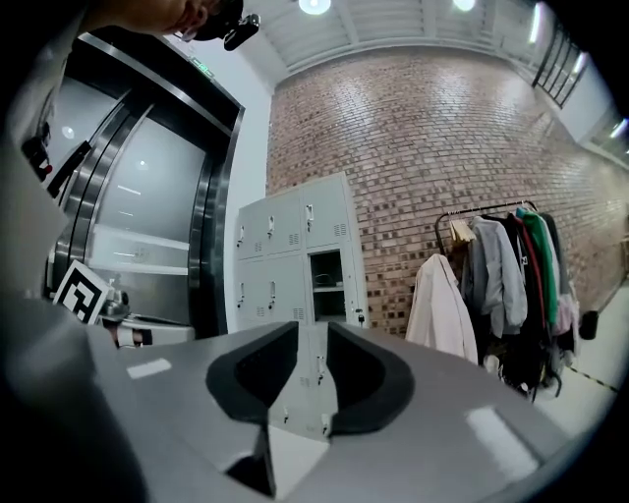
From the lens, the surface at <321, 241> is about 0.829 meters away.
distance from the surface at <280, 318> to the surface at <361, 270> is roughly 0.574 meters
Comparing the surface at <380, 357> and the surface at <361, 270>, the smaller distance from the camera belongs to the surface at <380, 357>.
